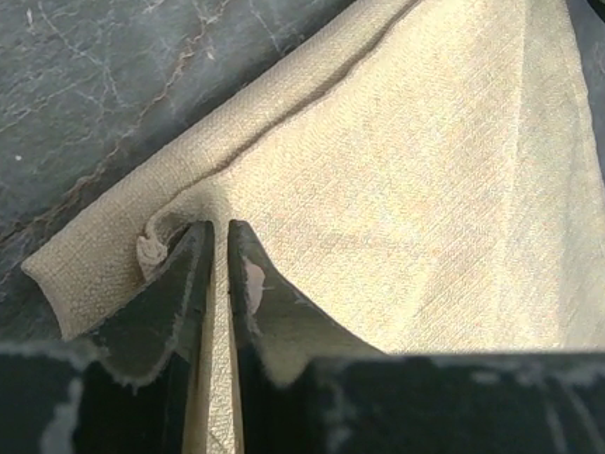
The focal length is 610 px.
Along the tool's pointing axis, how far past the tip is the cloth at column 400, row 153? 4.7cm
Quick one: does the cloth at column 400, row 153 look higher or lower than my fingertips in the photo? higher
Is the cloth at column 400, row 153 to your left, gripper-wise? no
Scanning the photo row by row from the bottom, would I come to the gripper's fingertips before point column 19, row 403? no
